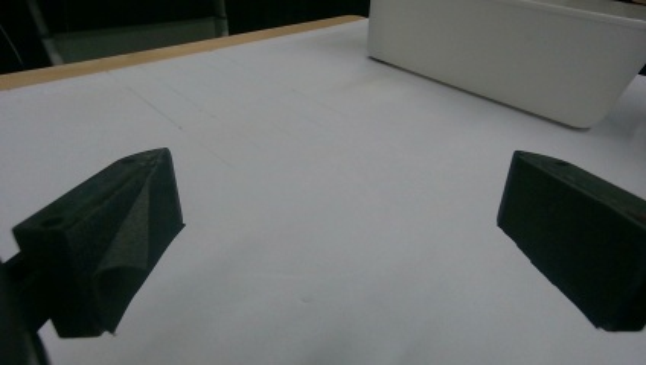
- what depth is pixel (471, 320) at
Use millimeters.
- 153mm
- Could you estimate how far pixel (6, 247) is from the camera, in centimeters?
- 16.5cm
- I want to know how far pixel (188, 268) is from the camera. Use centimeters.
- 16.3cm
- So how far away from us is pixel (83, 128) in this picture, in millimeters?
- 254mm
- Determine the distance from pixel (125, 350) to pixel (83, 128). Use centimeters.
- 19.6cm
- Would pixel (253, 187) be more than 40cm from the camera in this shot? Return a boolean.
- false
